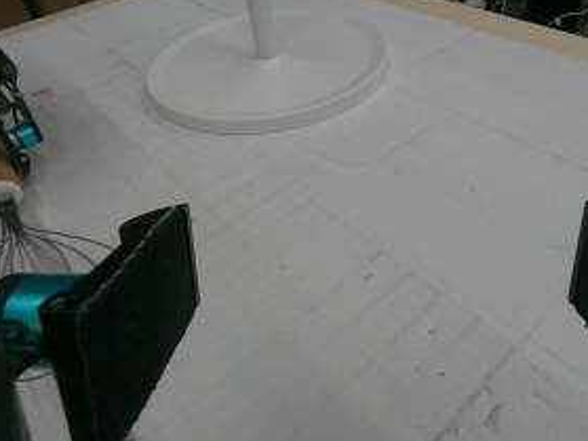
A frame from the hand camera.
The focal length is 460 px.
Prompt: I'm checking: the point at column 471, row 108 further than 0.5 metres from the camera?
Options: No | Yes
Response: No

Prompt: Does the gap between the lens and the point at column 504, row 125 exceed 0.5 metres?
Options: No | Yes
Response: No

Prompt: Let me know the depth of the point at column 148, row 366.
Options: 0.154 metres | 0.077 metres | 0.039 metres
Response: 0.077 metres

Prompt: Can you tell if the point at column 390, row 315 is closer to the camera than the point at column 216, row 5?
Options: No | Yes
Response: Yes

